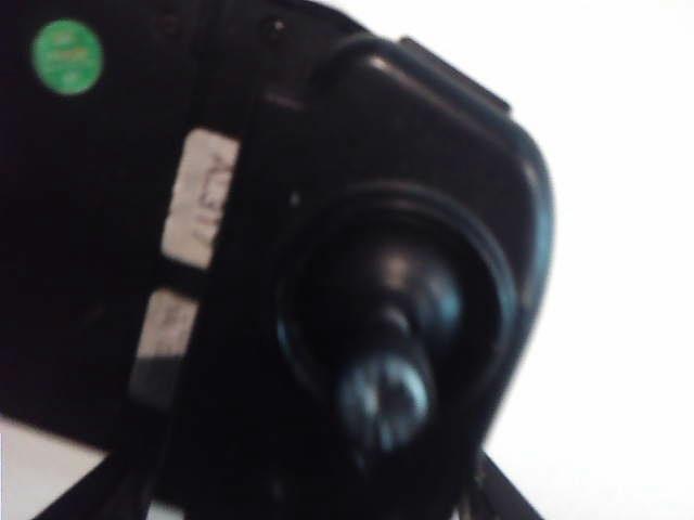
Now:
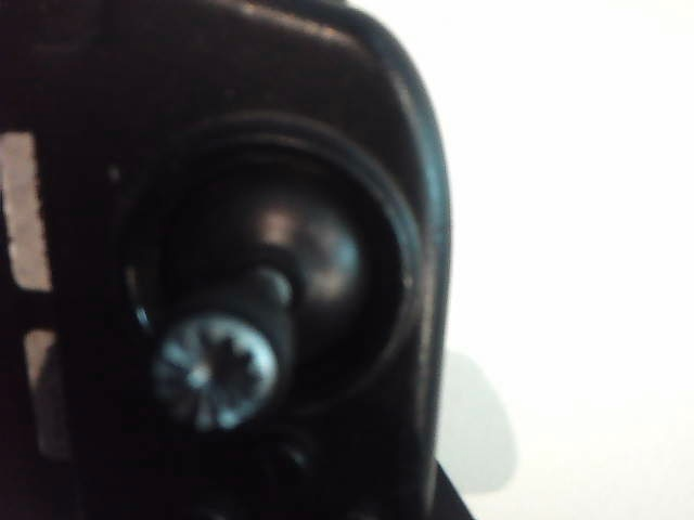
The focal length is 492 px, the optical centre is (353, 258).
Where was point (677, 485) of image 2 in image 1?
out of view
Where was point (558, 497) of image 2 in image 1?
out of view
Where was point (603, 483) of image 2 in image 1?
out of view
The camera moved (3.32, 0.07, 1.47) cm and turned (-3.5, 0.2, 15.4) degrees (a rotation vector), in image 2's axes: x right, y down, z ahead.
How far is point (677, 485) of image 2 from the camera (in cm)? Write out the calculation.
Same point in image 1: out of view, so can't triangulate
Depth ≈ 11.1 cm
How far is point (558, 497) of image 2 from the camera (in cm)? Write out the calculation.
Same point in image 1: out of view, so can't triangulate
Depth ≈ 11.2 cm
